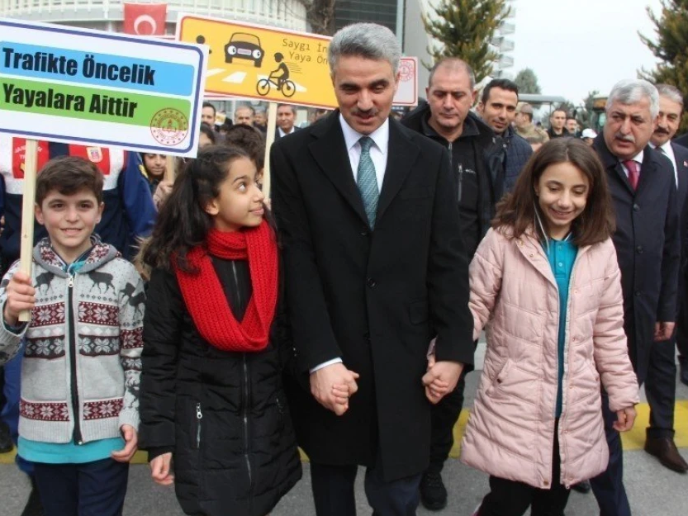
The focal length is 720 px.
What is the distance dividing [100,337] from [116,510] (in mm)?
648

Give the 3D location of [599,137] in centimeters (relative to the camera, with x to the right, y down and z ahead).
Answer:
(124, -58, 351)

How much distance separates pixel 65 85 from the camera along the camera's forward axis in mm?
2472

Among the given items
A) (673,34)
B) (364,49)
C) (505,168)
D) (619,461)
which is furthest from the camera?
(673,34)

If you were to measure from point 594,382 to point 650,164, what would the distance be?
3.85 feet

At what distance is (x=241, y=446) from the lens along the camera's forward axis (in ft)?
7.40

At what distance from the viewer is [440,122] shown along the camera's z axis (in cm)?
371

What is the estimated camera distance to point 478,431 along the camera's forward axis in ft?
8.95

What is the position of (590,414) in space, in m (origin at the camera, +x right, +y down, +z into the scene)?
(0.92, 0.59, 2.71)

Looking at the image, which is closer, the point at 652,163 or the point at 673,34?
the point at 652,163

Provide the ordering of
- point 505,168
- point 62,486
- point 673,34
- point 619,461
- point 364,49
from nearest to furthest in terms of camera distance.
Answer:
point 364,49 → point 62,486 → point 619,461 → point 505,168 → point 673,34

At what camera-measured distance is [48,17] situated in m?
41.8

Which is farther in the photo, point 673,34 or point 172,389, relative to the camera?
point 673,34

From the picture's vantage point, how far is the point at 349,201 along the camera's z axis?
2.23 metres

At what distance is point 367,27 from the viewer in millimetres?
2192

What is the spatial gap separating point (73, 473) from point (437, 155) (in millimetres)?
1701

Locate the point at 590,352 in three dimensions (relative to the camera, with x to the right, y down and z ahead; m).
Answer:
(0.92, 0.35, 2.72)

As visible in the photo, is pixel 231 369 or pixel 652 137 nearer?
pixel 231 369

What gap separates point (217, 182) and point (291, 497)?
1857 mm

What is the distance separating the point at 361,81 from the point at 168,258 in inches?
32.2

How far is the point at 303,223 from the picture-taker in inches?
90.6

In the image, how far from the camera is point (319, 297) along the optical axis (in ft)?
7.40

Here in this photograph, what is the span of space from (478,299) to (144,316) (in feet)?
4.03
